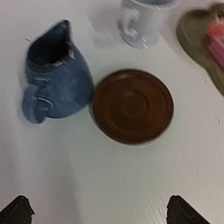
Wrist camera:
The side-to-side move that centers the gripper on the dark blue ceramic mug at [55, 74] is 1.9 inches to the left.
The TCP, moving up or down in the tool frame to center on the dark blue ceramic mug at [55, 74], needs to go 0.8 inches up.
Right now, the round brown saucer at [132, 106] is 7.4 inches from the gripper tips.
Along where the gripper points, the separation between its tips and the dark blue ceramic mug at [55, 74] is 5.6 inches.
